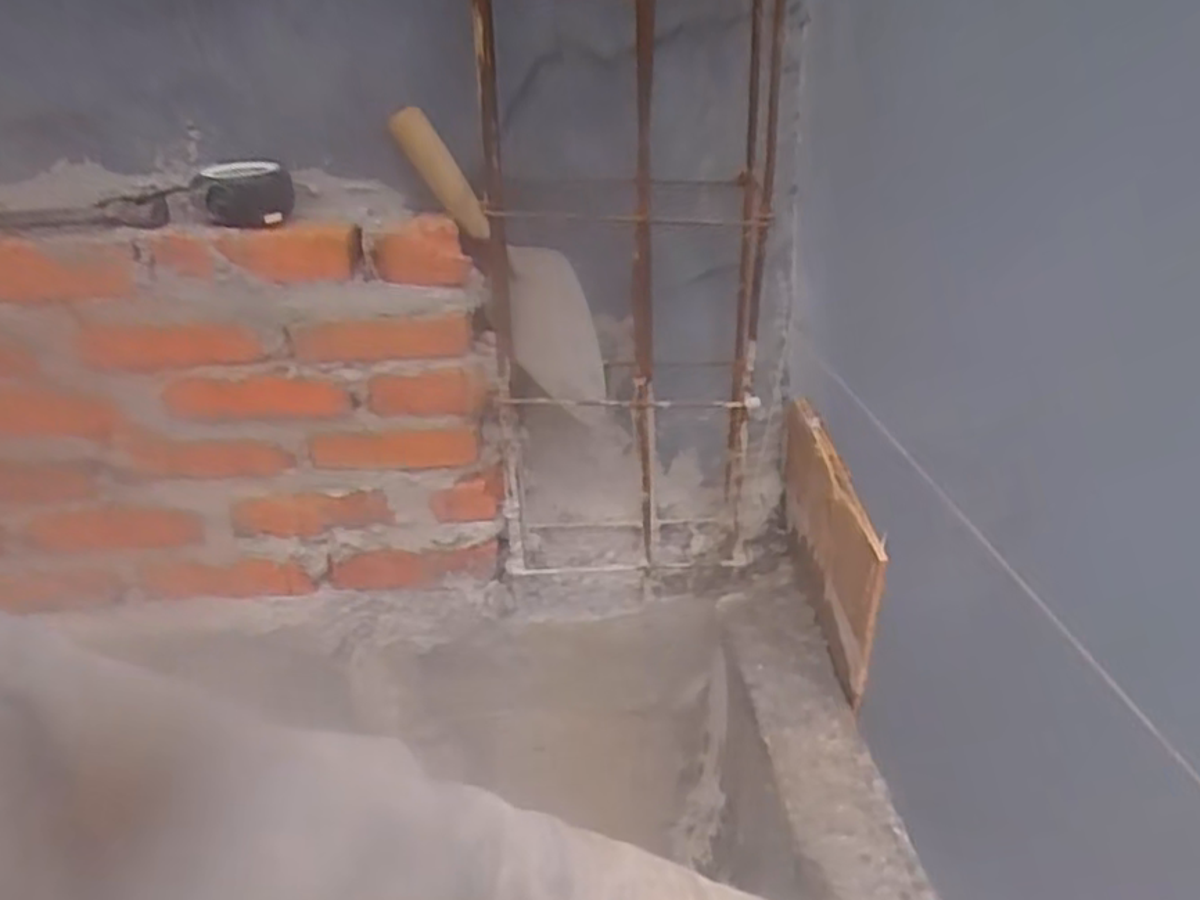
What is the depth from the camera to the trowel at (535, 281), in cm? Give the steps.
Edge pixels: (422, 111), (596, 424)
True span parallel to the image plane ≈ 31.8 cm
Apparent span = √((596 - 422)² + (424 - 111)²) = 358 px
Focal length ≈ 890 px
Distance = focal length × true span / apparent span = 890 × 31.8 / 358 = 79.1 cm
